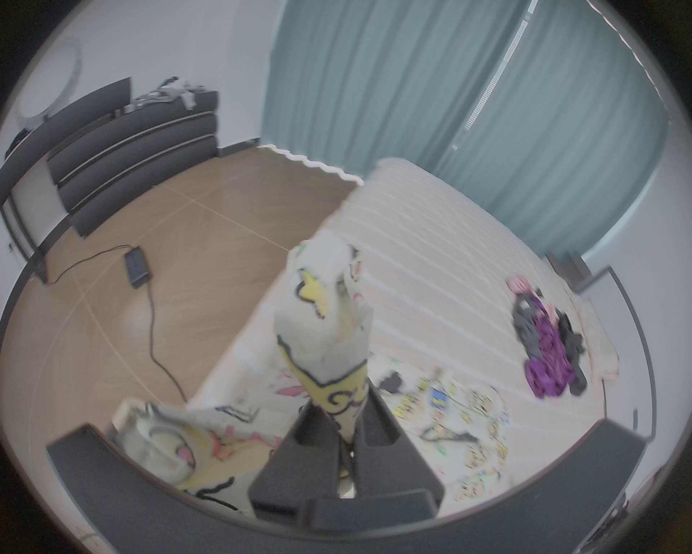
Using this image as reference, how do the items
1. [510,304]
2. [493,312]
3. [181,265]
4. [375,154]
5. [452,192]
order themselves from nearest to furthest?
[493,312] < [510,304] < [181,265] < [452,192] < [375,154]

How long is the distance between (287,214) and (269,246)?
0.279 meters

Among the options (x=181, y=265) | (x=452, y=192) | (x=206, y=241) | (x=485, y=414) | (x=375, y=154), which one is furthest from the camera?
(x=375, y=154)

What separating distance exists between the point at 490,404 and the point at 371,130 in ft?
5.485

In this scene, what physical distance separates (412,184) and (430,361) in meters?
0.752

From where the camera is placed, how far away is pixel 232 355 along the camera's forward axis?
8.45 inches

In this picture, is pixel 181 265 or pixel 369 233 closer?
pixel 369 233

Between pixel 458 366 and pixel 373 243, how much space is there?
0.997 feet

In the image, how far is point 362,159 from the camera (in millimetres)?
1408

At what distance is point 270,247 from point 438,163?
130.5 cm

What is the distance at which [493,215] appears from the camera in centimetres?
125.3

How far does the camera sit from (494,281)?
1.650 feet

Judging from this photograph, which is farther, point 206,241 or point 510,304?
point 206,241

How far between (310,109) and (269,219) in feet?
3.560

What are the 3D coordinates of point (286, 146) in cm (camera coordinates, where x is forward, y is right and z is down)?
(149.5, -55.4, -123.3)

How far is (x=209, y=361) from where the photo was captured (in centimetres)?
50.0

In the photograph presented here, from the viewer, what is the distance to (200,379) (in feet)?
1.502

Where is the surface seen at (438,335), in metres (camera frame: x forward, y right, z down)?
(0.317, 0.172, 0.107)

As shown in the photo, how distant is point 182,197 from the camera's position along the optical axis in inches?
33.59

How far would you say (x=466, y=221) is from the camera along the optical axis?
71.7cm

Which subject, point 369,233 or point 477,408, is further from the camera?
point 369,233

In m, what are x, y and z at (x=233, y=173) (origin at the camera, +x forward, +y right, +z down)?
(1.130, -0.819, -0.758)

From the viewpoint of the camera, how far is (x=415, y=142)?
114.8 cm
